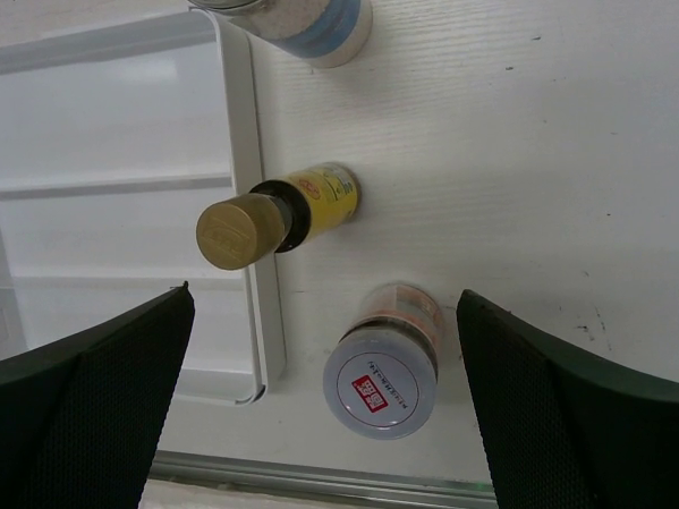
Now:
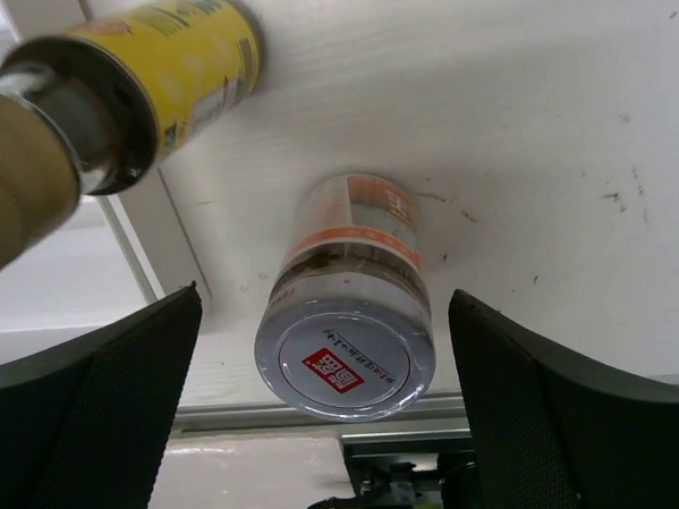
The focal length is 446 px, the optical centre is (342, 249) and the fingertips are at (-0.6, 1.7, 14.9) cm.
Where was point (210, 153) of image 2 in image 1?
[311, 259]
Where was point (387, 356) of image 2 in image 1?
[405, 387]
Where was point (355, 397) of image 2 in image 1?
[380, 417]
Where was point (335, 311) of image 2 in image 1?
[377, 350]
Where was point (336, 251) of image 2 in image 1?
[382, 319]
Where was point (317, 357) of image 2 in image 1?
[361, 381]
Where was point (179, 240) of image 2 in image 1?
[277, 315]
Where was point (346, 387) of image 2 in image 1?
[376, 407]
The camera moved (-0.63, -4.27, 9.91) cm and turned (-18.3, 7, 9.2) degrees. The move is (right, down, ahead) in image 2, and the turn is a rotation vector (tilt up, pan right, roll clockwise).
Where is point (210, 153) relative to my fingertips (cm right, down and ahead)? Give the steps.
Same point in image 1: (311, 259)
Lens distortion: small
Without the rotation = (311, 259) rotated by (18.3, -7, -9.2) degrees = (243, 122)
Shift in x = 243 - 210 = 33 px
Pixels from centre = 243 - 342 = -99 px
Depth = (focal length * move right - pixels from centre * move ahead) / shift = (446 * (-0.63) - (-99) * 9.91) / 33 = (-280.98 - (-981.09)) / 33 = 700.11 / 33 = 21.2 cm
Right of the camera = (x - centre x) * depth / focal length = (210 - 342) * 21.2 / 446 = -6.3 cm
Down from the camera = (y - centre y) * depth / focal length = (153 - 249) * 21.2 / 446 = -4.6 cm
Offset = (right, down, depth) - fingertips = (-6.3, -4.6, 21.2) - (-0.6, 1.7, 14.9) = (-5.7, -6.3, 6.3) cm
Between the fingers? no
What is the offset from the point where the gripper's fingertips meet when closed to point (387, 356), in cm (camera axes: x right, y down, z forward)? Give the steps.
Same point in image 1: (405, 387)
Lens distortion: small
Without the rotation = (405, 387) rotated by (18.3, -7, -9.2) degrees = (357, 233)
Shift in y = 233 - 356 = -123 px
Pixels from centre = 233 - 249 = -16 px
Depth = (focal length * move down - pixels from centre * move ahead) / shift = (446 * (-4.27) - (-16) * 9.91) / (-123) = (-1904.42 - (-158.56)) / (-123) = -1745.86 / (-123) = 14.2 cm
Right of the camera = (x - centre x) * depth / focal length = (387 - 342) * 14.2 / 446 = 1.4 cm
Down from the camera = (y - centre y) * depth / focal length = (356 - 249) * 14.2 / 446 = 3.4 cm
Offset = (right, down, depth) - fingertips = (1.4, 3.4, 14.2) - (-0.6, 1.7, 14.9) = (2.0, 1.7, -0.7) cm
Between the fingers? maybe
